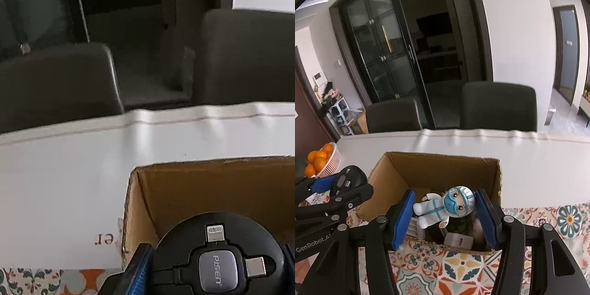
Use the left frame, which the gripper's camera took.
What's the range from the camera to the open brown cardboard box at pixel (267, 187)? Answer: About 252 mm.
Does point (146, 76) sit beyond the 5000 mm mark from the camera? Answer yes or no. Answer: No.
Does the gap between the lens and point (201, 58) exceed 1600 mm? Answer yes or no. Answer: No.
What's the depth to point (136, 274)? Answer: About 94 mm.
How far does point (129, 147) lie from the point of view of this shot? Answer: About 489 mm.
Which is closer to where the photo was taken from, point (60, 139) or point (25, 39)? Answer: Point (60, 139).
How far away from the viewer does point (16, 180) sit? Answer: About 486 mm.
